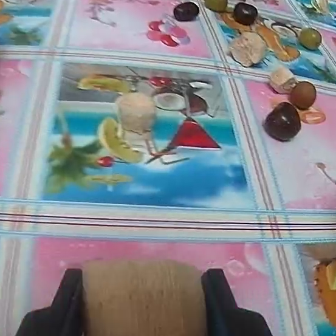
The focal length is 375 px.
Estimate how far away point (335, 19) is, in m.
0.445
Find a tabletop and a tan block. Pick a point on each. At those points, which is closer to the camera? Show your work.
Tabletop: at (148, 202), depth ≈ 20.8 cm
Tan block: at (145, 309), depth ≈ 9.5 cm
Compare the depths: 9.5 < 20.8
Closer to the camera: tan block
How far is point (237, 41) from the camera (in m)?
0.299
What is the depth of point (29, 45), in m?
0.281
